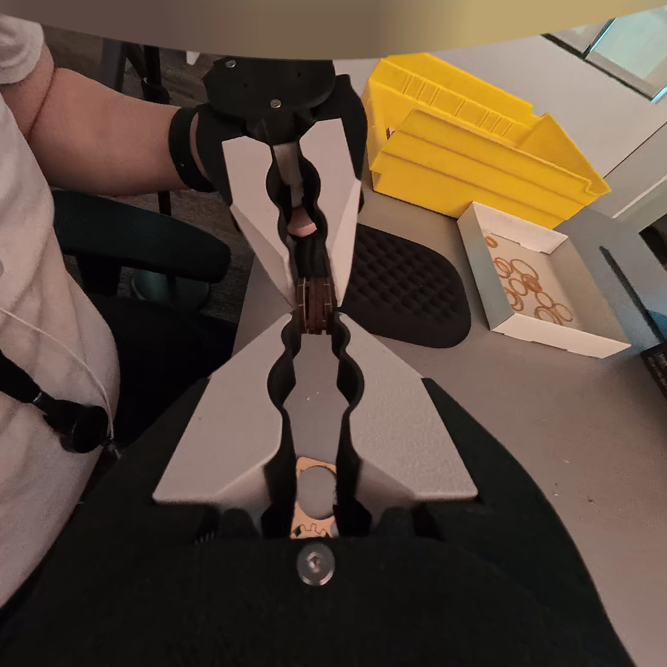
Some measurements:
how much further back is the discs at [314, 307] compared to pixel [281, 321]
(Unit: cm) Around 2.0 centimeters, I think.
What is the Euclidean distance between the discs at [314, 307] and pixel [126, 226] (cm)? 36.1 centimeters
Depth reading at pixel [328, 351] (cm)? Maybe 26.0 centimeters.
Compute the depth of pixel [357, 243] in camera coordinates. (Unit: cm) Somewhere near 31.7 centimeters.
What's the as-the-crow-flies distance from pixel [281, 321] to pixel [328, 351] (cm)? Looks like 13.9 centimeters.
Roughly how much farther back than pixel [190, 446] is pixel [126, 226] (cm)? Looks like 30.8 centimeters.
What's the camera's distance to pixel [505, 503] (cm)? About 6.3 centimeters from the camera.
